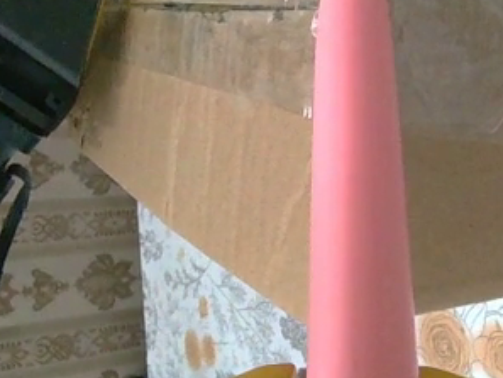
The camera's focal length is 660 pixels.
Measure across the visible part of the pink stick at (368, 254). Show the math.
Real size ≈ 1.1 cm
Edge pixels: (310, 254), (409, 254)
Size in pixels = 409 − 310 = 99 px
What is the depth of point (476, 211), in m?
0.16
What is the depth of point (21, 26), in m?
0.23
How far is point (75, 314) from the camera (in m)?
0.79
